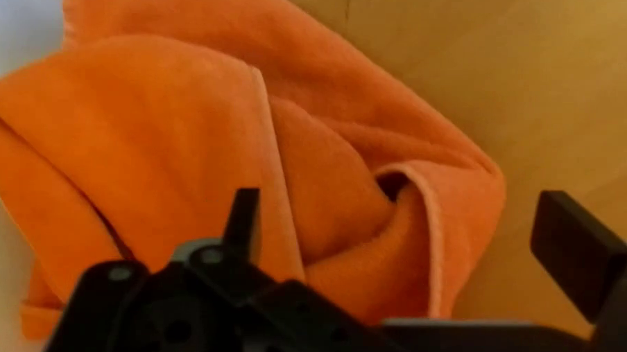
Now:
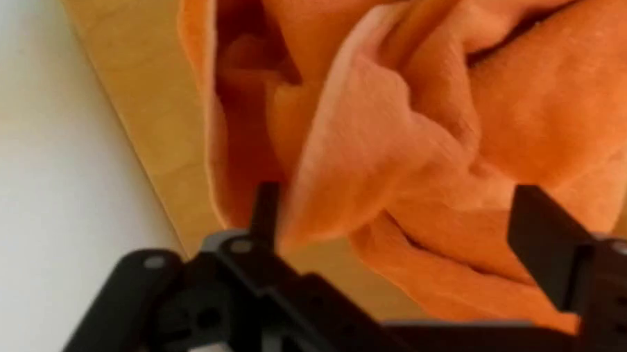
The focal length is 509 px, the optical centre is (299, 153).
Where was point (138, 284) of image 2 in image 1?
on the gripper
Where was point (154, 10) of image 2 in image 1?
hidden
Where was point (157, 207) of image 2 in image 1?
out of view
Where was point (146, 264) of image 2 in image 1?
on the gripper
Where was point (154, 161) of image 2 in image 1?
hidden
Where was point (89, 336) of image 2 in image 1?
on the gripper
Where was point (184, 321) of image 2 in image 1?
on the gripper
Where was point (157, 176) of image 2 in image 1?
hidden
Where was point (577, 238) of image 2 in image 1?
on the gripper
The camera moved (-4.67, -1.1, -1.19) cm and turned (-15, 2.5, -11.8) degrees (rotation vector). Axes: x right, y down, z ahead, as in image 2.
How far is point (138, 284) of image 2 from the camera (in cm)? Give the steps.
In image 1: it moves with the camera, so can't triangulate
Depth ≈ 10.3 cm
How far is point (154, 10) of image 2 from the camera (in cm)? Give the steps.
In image 1: hidden, so can't triangulate
Depth ≈ 38.4 cm
